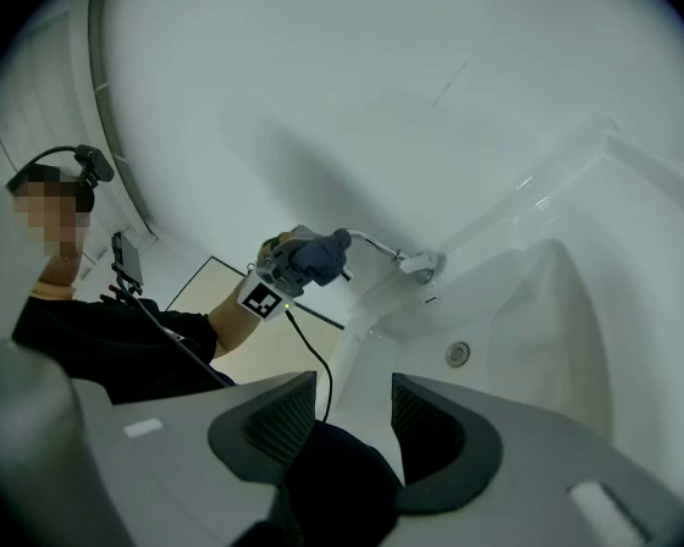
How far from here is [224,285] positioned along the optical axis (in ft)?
3.868

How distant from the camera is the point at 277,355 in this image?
1029 mm

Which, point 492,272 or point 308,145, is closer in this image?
point 492,272

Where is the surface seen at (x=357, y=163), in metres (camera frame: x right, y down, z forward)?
(0.031, -0.249, 0.381)

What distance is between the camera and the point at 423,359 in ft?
1.564

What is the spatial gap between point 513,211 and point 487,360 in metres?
0.314

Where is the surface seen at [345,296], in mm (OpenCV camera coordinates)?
(14, 107, 862)

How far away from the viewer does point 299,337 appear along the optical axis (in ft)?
3.605

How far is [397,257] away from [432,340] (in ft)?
0.881

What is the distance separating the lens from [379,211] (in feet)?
1.493

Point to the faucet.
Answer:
[400,260]

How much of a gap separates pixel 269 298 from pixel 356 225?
1.073 ft

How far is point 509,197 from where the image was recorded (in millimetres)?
269

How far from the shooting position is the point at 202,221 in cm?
88.1

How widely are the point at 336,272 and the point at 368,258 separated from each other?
13.05 inches

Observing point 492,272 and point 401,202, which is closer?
point 492,272

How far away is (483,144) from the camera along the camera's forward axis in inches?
9.46

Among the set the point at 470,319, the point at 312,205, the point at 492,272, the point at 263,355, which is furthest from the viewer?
the point at 263,355
